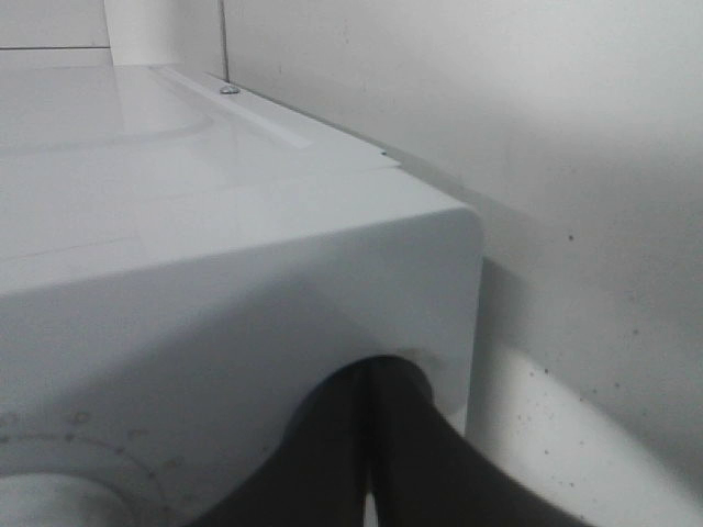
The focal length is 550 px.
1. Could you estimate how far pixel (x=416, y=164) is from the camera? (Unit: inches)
6.2 in.
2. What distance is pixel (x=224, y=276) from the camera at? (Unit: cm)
8.7 cm.
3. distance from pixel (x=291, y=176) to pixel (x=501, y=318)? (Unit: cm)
6.0 cm.
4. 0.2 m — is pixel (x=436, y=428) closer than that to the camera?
Yes.
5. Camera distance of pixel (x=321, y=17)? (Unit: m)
0.207 m.
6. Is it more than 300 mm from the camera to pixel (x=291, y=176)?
No.
